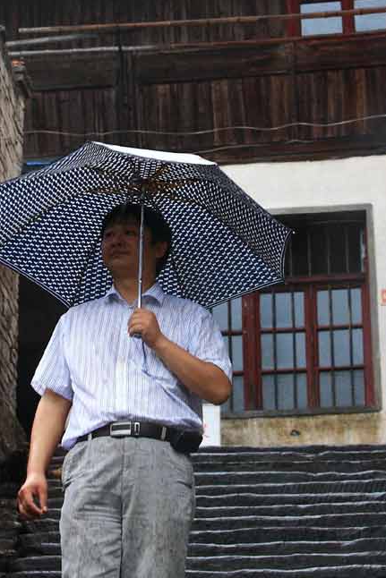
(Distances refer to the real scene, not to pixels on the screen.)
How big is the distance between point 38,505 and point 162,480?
0.43 metres

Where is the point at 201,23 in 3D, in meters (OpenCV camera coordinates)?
(0.09, -2.75, 18.78)

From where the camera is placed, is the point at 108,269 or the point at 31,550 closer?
the point at 108,269

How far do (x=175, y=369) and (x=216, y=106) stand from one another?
13.2 meters

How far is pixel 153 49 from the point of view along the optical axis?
18.8 m

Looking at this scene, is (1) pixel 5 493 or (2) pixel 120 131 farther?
(2) pixel 120 131

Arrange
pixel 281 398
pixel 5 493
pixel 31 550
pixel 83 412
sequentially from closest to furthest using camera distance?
1. pixel 83 412
2. pixel 31 550
3. pixel 5 493
4. pixel 281 398

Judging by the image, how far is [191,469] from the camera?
5.86m

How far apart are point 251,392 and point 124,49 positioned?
386 cm

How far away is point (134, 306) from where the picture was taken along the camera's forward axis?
20.1ft

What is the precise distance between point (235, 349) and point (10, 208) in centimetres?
1155

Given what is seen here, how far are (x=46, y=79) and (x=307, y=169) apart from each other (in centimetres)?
299

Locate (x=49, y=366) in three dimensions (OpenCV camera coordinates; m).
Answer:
(-0.48, 0.26, 6.09)

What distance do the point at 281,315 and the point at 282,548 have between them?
26.0ft

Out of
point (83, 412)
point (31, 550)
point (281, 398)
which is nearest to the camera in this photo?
point (83, 412)

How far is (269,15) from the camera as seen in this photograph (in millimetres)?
18991

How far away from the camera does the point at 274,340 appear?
1809 cm

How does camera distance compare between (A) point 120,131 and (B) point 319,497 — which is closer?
(B) point 319,497

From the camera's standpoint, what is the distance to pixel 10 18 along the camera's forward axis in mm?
19597

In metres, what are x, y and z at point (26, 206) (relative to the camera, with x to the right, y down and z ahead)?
(-0.60, -0.30, 6.59)

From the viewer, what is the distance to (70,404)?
6.15 metres

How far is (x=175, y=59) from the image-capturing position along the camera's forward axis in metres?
18.9

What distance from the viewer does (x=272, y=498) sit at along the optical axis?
11531 millimetres
